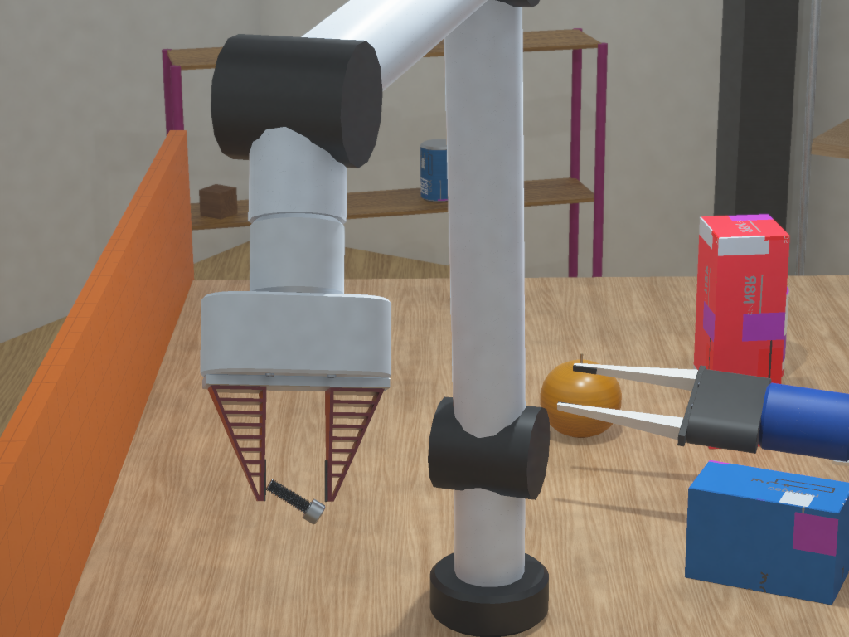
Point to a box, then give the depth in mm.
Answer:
(741, 295), 1726 mm

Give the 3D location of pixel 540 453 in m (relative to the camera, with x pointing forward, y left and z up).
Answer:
(1.422, -0.088, -0.103)

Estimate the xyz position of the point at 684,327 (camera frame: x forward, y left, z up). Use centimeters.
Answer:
(210.3, -29.3, -1.0)

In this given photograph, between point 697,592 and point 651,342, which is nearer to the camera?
point 697,592

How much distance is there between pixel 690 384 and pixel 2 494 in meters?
0.65

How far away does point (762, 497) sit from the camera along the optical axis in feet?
4.85

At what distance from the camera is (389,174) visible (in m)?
5.28

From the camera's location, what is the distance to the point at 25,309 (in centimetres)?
473.6

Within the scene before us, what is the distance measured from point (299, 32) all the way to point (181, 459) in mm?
3670

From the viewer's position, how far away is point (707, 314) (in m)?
1.76

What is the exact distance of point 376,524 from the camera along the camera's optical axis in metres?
1.62

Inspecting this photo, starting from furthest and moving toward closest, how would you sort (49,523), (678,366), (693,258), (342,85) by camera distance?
(693,258)
(678,366)
(49,523)
(342,85)

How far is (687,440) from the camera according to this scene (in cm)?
158.6

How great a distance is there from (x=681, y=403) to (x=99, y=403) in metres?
0.60

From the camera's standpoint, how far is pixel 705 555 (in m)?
1.51

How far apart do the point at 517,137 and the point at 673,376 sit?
40.8 centimetres

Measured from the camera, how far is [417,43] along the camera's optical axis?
3.728 feet

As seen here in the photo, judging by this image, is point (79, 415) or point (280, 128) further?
point (79, 415)
